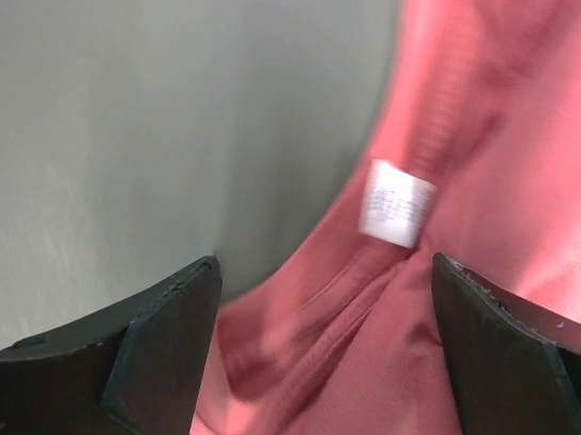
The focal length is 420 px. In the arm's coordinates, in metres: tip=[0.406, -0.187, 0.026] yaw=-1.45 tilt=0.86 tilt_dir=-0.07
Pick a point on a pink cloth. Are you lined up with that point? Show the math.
Pink cloth: at (521, 107)
Going straight down, the gripper lands at: (323, 266)
Error right in the picture ≈ 0.060 m
Error up in the picture ≈ 0.053 m
Picture right, in the arm's axes = (cos(yaw), sin(yaw)) = (cos(-1.45), sin(-1.45)) = (0.121, -0.993)
Picture up, in the arm's axes = (-sin(yaw), cos(yaw)) = (0.993, 0.121)
Move = error right · picture right + error up · picture up = 0.060 · (0.121, -0.993) + 0.053 · (0.993, 0.121) = (0.060, -0.053) m
Target = tip + move = (0.406, -0.187) + (0.060, -0.053) = (0.466, -0.240) m
Distance to move = √(0.060² + (-0.053)²) = 0.080 m
Lined up (within 0.02 m)? 0.080 ≥ 0.02, so no
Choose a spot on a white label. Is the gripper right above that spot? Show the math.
White label: at (397, 196)
Going straight down, the gripper lands at: (323, 266)
Error right in the picture ≈ 0.024 m
Error up in the picture ≈ 0.025 m
Picture right, in the arm's axes = (cos(yaw), sin(yaw)) = (cos(-1.45), sin(-1.45)) = (0.121, -0.993)
Picture up, in the arm's axes = (-sin(yaw), cos(yaw)) = (0.993, 0.121)
Move = error right · picture right + error up · picture up = 0.024 · (0.121, -0.993) + 0.025 · (0.993, 0.121) = (0.028, -0.021) m
Target = tip + move = (0.406, -0.187) + (0.028, -0.021) = (0.434, -0.208) m
Distance to move = √(0.028² + (-0.021)²) = 0.035 m
Lined up (within 0.02 m)? 0.035 ≥ 0.02, so no
